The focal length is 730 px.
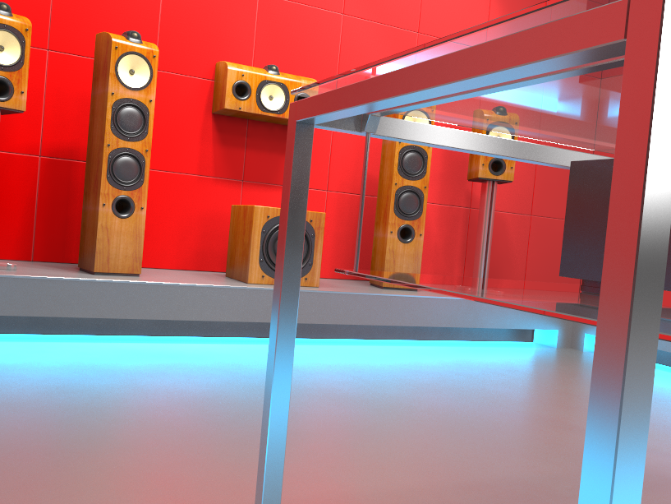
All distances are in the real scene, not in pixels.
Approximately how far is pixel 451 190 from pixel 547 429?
8.43ft

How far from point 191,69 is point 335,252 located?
127 cm

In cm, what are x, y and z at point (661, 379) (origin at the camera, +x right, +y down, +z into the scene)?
(146, 57, 320)

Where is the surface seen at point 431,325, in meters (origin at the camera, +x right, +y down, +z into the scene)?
(0.48, 0.36, 3.58)

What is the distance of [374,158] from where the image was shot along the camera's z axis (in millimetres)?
4279

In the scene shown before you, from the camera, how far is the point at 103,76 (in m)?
3.14

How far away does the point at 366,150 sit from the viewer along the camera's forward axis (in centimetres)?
90

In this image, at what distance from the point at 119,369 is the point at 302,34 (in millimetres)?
2299

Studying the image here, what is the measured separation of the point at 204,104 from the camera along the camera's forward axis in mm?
3834

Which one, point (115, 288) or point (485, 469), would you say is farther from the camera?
point (115, 288)

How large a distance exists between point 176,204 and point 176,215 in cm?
6

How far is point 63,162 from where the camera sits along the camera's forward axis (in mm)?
3563

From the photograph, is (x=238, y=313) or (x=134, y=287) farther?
(x=238, y=313)

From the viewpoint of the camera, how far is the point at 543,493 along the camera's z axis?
156cm

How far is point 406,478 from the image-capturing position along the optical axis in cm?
159

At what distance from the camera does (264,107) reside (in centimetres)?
373

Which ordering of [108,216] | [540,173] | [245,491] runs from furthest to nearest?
[540,173]
[108,216]
[245,491]

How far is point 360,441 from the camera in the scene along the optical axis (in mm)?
1850

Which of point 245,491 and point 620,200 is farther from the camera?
point 245,491

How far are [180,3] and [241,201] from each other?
41.2 inches

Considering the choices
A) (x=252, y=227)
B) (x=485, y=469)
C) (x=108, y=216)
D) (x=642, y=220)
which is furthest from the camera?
(x=252, y=227)

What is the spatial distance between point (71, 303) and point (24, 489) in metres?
1.59

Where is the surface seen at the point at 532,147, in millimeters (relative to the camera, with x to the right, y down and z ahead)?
(278, -147, 1017)
